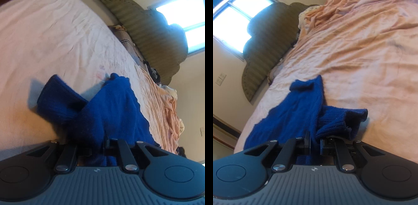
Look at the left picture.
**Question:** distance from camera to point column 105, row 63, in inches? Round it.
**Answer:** 11 inches

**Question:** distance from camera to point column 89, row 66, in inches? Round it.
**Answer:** 9 inches

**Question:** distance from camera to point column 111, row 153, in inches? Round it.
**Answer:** 4 inches

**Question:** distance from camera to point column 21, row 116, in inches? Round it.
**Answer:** 4 inches

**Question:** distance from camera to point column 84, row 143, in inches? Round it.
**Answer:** 4 inches

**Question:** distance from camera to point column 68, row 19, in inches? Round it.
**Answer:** 8 inches

